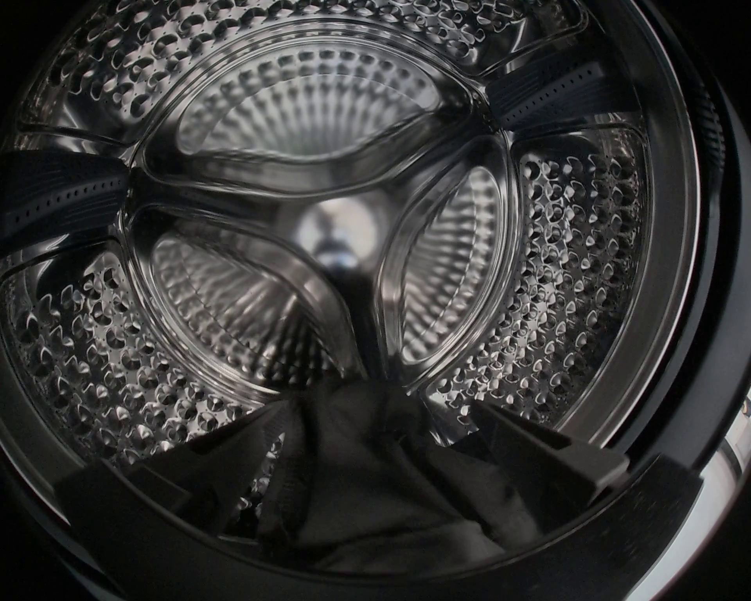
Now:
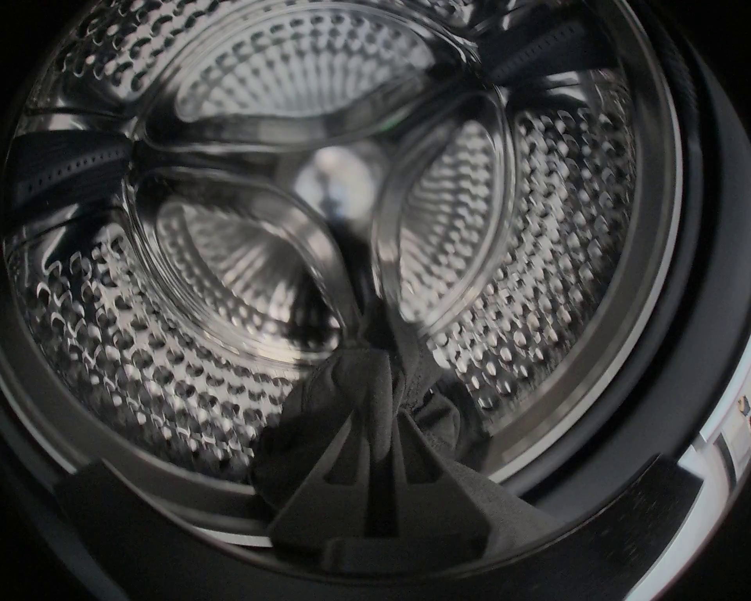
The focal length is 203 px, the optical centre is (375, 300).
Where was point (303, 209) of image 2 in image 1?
[305, 259]
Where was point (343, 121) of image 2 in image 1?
[349, 166]
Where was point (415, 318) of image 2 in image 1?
[415, 361]
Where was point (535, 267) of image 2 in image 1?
[538, 310]
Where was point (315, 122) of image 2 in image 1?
[320, 167]
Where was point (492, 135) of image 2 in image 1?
[497, 178]
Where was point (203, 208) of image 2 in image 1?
[201, 246]
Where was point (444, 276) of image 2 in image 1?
[444, 316]
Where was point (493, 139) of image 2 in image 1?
[498, 182]
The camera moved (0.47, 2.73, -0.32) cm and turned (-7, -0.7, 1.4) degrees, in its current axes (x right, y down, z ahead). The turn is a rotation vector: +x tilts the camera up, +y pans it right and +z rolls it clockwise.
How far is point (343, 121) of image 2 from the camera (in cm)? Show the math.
Same point in image 1: (349, 166)
Lens distortion: too large to triangulate
Depth ≈ 14.9 cm
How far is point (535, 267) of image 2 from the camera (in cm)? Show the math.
Same point in image 1: (538, 310)
Lens distortion: too large to triangulate
Depth ≈ 22.6 cm
